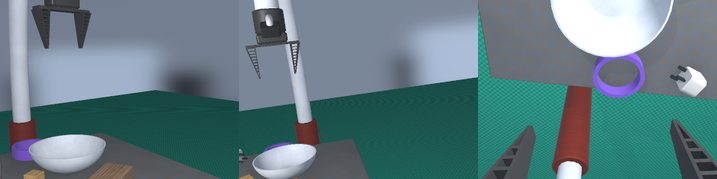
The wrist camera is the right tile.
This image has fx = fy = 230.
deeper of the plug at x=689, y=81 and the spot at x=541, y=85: spot at x=541, y=85
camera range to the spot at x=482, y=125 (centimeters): 155
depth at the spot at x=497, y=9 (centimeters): 35
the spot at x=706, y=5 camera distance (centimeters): 34
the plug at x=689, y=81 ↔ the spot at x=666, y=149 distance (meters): 1.44
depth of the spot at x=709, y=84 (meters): 0.43
